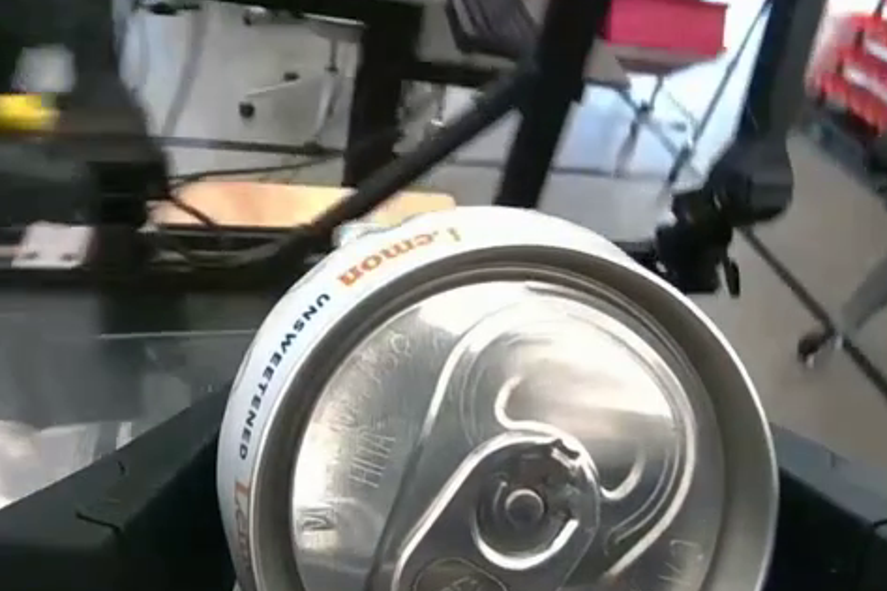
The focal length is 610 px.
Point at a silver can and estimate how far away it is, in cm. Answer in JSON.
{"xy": [499, 460], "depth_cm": 6.3}
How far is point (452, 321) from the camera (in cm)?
6.5
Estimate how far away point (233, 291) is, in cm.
58.4
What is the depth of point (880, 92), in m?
3.218
